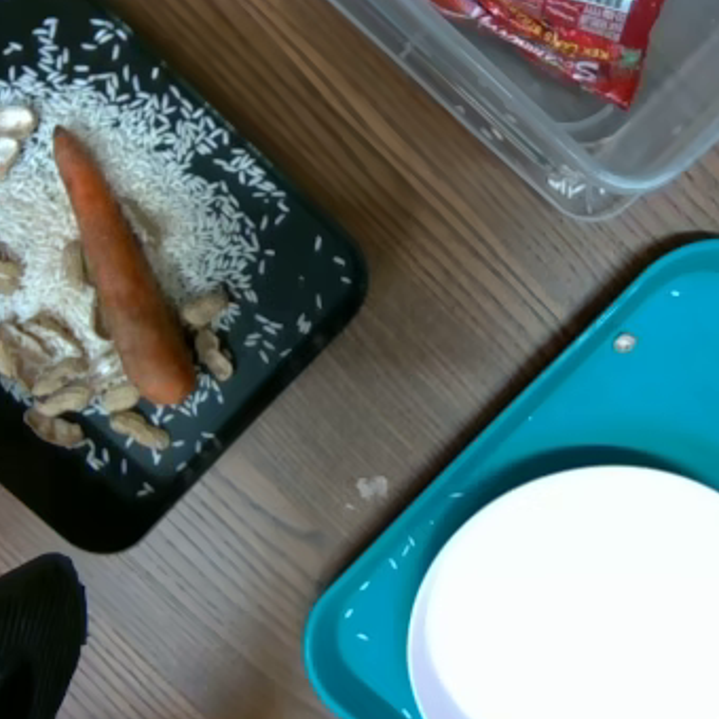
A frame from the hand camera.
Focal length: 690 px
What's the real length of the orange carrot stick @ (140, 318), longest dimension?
0.134 metres

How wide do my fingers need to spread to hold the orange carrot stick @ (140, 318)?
0.024 metres

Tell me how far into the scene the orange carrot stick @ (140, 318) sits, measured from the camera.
0.300 metres

